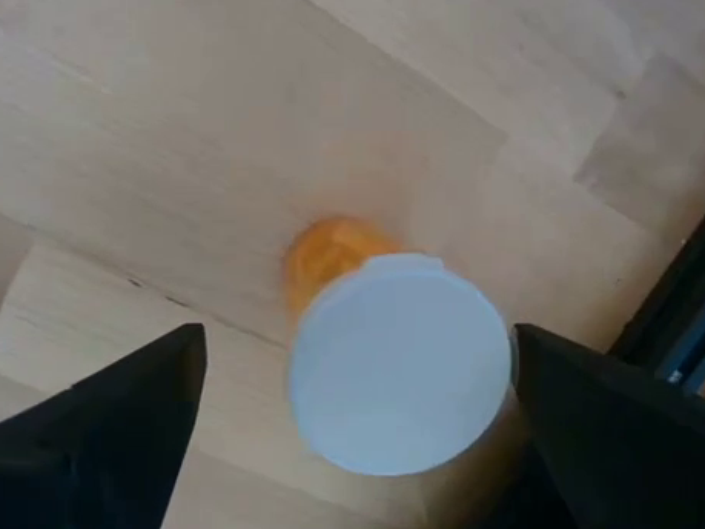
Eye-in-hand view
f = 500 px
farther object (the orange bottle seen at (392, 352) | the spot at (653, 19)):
The spot at (653, 19)
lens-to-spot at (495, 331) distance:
9.9 centimetres
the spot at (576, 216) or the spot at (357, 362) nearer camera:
The spot at (357, 362)
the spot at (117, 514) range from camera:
6.6 centimetres
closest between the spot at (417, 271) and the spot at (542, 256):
The spot at (417, 271)
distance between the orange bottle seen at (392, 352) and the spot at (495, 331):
2.1 centimetres
